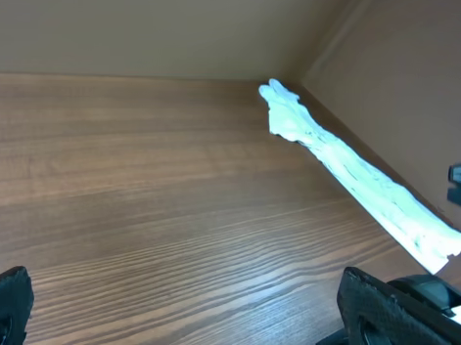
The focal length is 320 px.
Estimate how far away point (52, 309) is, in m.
0.402
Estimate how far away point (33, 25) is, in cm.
65.6
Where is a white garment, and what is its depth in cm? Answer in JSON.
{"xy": [344, 174], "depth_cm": 81.4}
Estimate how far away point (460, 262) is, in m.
0.710
